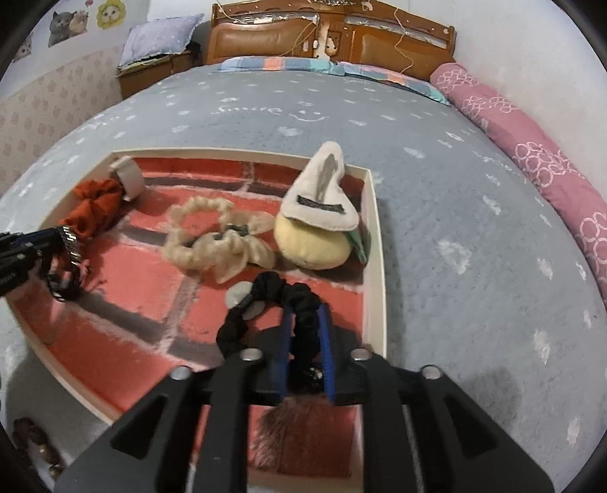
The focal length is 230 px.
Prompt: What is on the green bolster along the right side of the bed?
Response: The bolster is pink, with white flower outlines.

Prompt: Tell me: the cream-walled tray @ column 375, row 242 or the white hat @ column 321, row 193, which is nearer the camera?
Response: The cream-walled tray

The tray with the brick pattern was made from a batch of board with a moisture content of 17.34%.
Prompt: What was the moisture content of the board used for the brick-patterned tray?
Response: The board's moisture content was 17.34%.

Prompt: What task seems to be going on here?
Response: Picking up or sorting small accessories

Prompt: Checking: how far is pixel column 213, row 306 from my camera right now (centimeters)?
Response: Around 14.0 centimeters

Prompt: please estimate depth for the black scrunchie @ column 266, row 296
Use centimeters.
Response: Around 14.0 centimeters

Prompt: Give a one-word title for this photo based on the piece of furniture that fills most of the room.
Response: Bed

Prompt: Based on this photo, what's the distance between pixel column 441, row 401 and pixel column 352, row 308 (centimeters)?
Response: Around 10.2 centimeters

